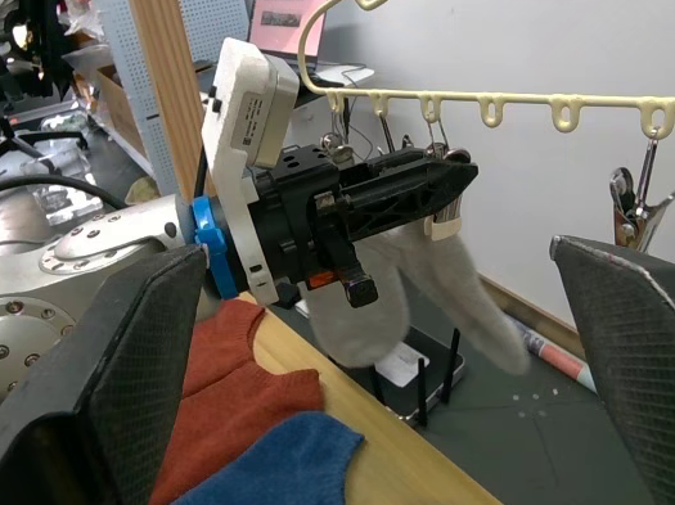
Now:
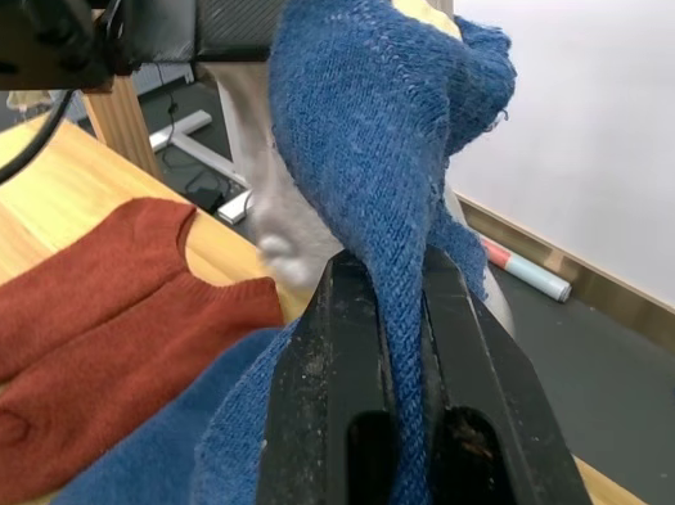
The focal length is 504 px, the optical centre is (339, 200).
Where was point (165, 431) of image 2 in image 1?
[223, 486]
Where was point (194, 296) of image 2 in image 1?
[256, 381]
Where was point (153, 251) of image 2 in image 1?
[229, 342]
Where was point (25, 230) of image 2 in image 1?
hidden
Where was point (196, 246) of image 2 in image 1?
[261, 340]
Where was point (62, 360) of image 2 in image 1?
hidden
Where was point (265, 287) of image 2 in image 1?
[310, 377]
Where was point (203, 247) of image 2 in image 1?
[267, 341]
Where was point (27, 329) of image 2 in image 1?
hidden
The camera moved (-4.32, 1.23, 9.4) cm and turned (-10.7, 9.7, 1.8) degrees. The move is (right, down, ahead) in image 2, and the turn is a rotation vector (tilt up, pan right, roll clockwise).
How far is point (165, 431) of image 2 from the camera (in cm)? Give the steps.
In image 1: (223, 486)
Lens distortion: small
With the camera's turn undone = (223, 486) rotated by (10.7, -9.7, -1.8) degrees = (150, 388)
Parallax in y = 388 - 431 = -43 px
Pixels from centre = 388 - 200 = 188 px
Depth = (focal length × move down - pixels from centre × move ahead) / parallax = (504 × 1.23 - 188 × 9.4) / (-43) = (619.92 - 1767.2) / (-43) = -1147.28 / (-43) = 26.7 cm
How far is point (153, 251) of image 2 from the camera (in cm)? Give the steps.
In image 1: (229, 342)
Lens distortion: small
With the camera's turn undone = (229, 342) rotated by (10.7, -9.7, -1.8) degrees = (144, 254)
Parallax in x = 144 - 153 = -9 px, too small to triangulate
Depth ≈ 37.1 cm
